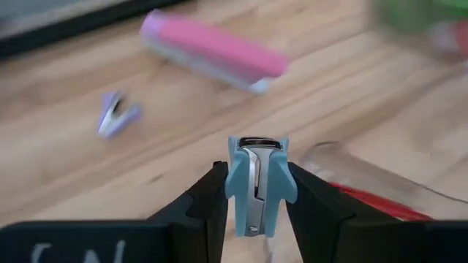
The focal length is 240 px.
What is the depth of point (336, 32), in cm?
36.2
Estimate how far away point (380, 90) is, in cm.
36.8
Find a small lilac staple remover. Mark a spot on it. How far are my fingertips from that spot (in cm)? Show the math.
Where the fingertips would meet: at (257, 175), depth ~ 11.0 cm
Small lilac staple remover: at (117, 117), depth ~ 28.6 cm
Forward = object depth - fingertip depth = 28.6 - 11.0 = 17.6 cm
Right of the fingertips ~ -15.4 cm
Down from the fingertips ~ -3.9 cm
Distance = sqrt(forward**2 + right**2 + down**2) = sqrt(17.6**2 + (-15.4)**2 + (-3.9)**2) = 23.7 cm
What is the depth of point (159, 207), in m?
0.298
